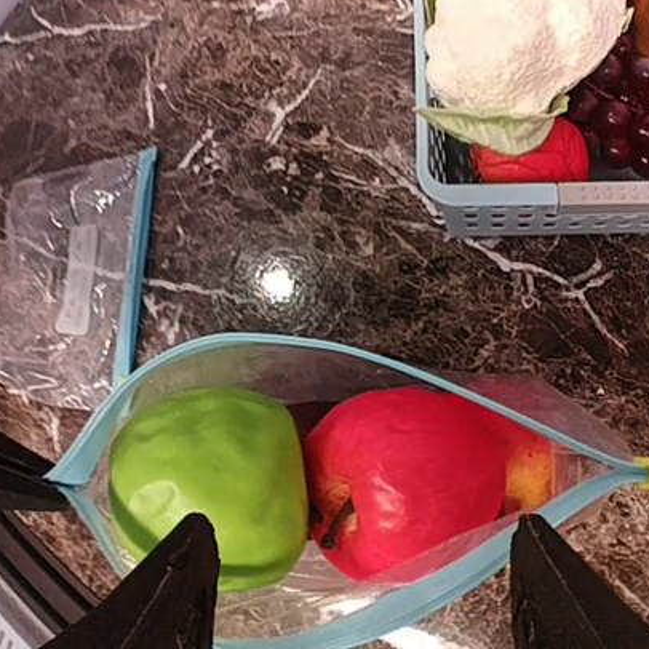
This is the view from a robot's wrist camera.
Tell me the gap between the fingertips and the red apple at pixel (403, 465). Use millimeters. 78 millimeters
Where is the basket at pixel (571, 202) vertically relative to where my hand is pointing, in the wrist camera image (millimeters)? Up by 13 millimeters
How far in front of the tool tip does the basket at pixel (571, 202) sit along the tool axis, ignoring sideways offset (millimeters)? 161 millimeters
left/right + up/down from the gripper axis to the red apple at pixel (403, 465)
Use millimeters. Right by 13 millimeters / down by 44 millimeters
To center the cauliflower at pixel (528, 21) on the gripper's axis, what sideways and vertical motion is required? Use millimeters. Right by 69 millimeters / up by 91 millimeters
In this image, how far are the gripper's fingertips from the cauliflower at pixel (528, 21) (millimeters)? 204 millimeters
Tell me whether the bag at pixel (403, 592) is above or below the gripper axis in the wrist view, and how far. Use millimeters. Down by 46 millimeters
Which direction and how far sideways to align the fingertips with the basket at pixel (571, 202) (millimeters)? Right by 93 millimeters
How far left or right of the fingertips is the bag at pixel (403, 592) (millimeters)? Right by 11 millimeters
